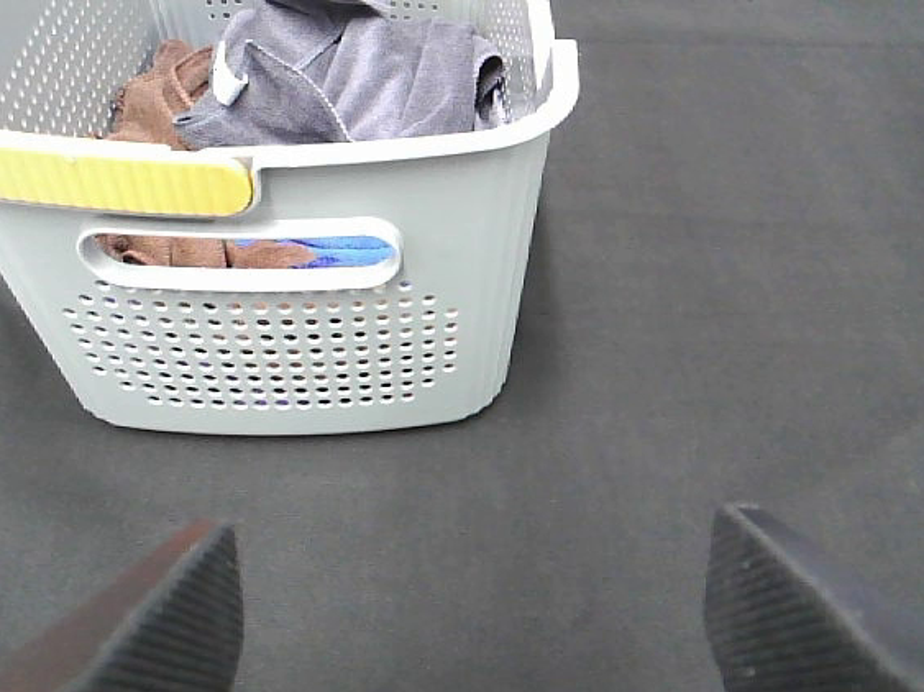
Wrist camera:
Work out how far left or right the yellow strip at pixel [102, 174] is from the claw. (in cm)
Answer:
left: 12.3 cm
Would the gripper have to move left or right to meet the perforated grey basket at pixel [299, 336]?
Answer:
left
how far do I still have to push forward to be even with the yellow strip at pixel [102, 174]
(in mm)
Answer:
around 184 mm
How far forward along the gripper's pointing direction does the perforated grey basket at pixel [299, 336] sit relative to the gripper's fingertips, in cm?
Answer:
around 24.6 cm
